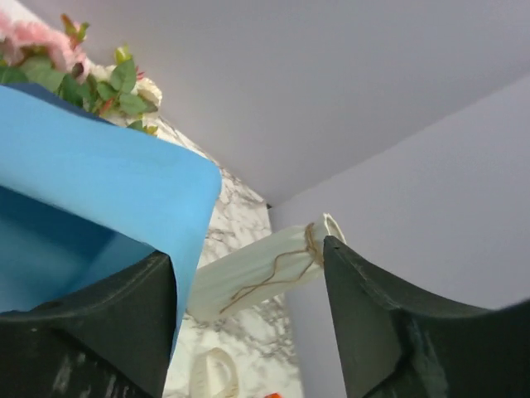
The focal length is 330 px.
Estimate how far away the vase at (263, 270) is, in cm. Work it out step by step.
Physical size ≈ 7.5 cm
Opposite edges: (251, 244), (275, 295)
Size in pixels = √((275 − 251)² + (295 − 244)²) = 56 px
Distance = focal length × physical size / size in pixels = 330 × 7.5 / 56 = 44.2 cm
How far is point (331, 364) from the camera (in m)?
0.68
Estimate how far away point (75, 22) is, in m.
0.50
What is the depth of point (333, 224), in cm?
44.4
